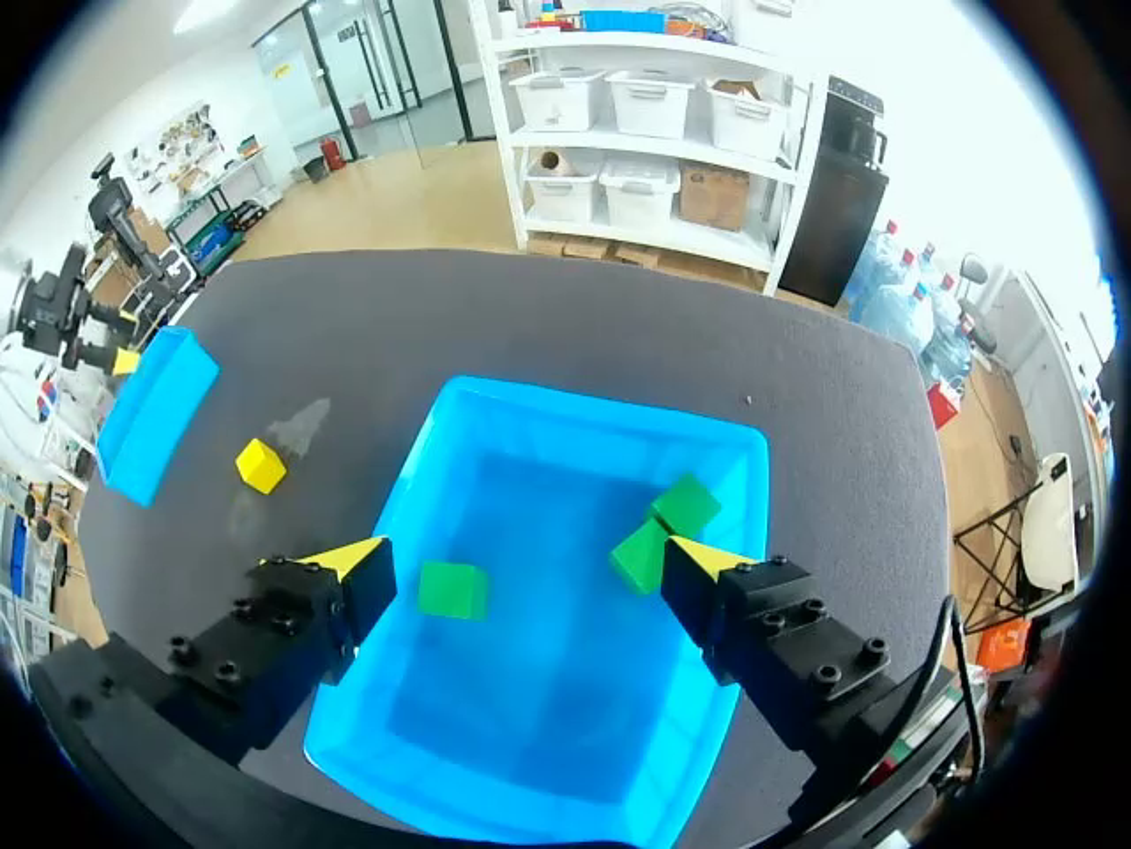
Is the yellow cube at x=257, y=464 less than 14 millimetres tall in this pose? no
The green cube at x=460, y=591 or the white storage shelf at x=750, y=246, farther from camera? the white storage shelf
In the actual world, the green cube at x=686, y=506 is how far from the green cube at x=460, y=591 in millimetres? 124 millimetres
